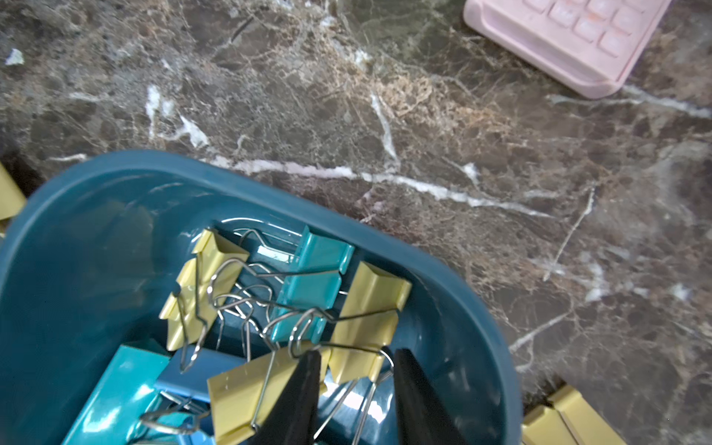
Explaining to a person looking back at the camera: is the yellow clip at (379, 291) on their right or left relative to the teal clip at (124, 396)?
left
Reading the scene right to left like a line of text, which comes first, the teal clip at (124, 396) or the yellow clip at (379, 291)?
the yellow clip
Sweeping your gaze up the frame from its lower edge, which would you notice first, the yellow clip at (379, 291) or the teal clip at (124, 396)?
the teal clip
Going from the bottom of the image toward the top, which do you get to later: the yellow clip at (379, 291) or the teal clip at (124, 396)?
the yellow clip
